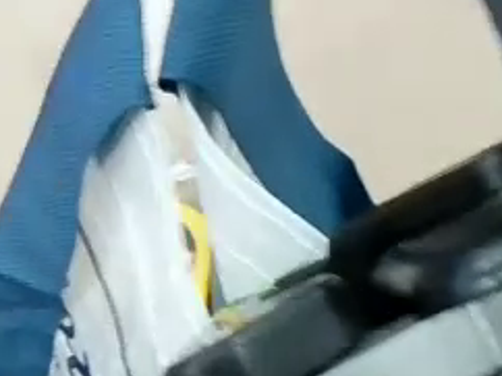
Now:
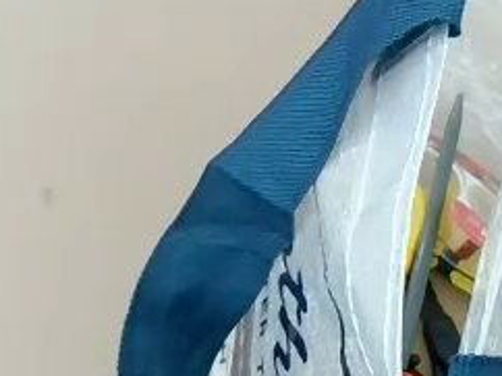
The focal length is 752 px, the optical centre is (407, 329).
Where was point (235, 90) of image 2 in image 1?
[7, 163]
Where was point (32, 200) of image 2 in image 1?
out of view
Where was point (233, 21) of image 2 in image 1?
[6, 87]
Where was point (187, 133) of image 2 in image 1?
out of view
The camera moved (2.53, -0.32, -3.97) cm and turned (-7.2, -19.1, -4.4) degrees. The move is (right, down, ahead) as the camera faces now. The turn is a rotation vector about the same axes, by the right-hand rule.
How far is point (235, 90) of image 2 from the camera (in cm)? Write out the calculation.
Same point in image 1: (7, 163)
Lens distortion: too large to triangulate
Depth ≈ 43.2 cm
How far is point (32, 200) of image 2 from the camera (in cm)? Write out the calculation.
Same point in image 1: out of view, so can't triangulate
Depth ≈ 42.1 cm
